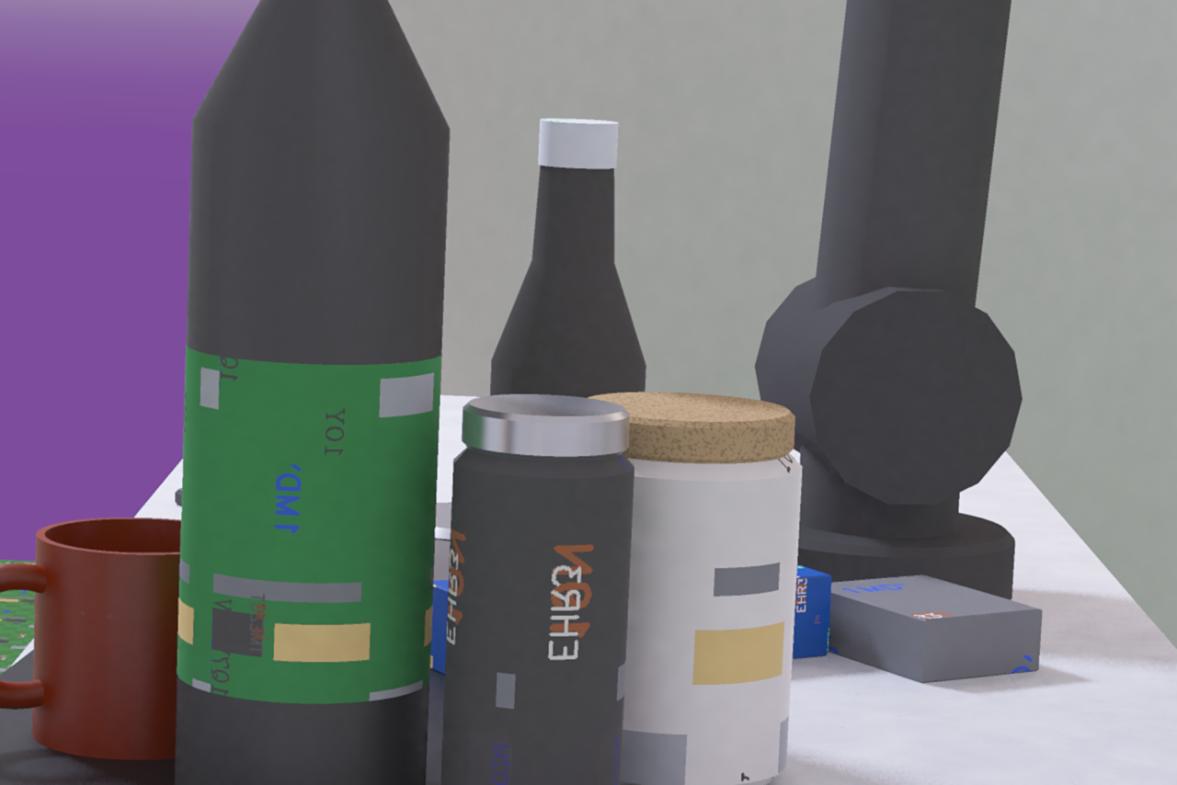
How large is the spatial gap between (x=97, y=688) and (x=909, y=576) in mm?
424

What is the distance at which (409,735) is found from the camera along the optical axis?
43.12 inches

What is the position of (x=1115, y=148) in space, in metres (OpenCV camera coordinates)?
(0.804, -0.372, 4.857)

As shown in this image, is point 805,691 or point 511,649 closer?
point 511,649

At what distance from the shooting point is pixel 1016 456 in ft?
16.568

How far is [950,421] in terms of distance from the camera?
145.4 cm

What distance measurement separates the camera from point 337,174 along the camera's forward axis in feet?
3.437

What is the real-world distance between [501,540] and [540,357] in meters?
0.161

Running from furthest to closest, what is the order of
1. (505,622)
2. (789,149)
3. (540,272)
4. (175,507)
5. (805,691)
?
(789,149), (175,507), (805,691), (540,272), (505,622)

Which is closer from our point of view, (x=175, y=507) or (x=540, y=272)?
(x=540, y=272)

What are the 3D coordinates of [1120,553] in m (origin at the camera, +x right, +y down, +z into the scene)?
(0.817, 0.248, 4.890)

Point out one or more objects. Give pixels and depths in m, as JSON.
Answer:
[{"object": "jar", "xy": [709, 588], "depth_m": 1.108}]

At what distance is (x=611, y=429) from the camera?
3.479ft

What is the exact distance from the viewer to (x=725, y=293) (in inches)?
219.41

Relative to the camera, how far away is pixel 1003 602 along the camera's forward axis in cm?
137.1

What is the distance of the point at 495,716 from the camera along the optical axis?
3.485 feet

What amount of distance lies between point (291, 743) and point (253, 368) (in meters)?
0.127

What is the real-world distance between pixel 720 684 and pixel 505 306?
16.295 ft
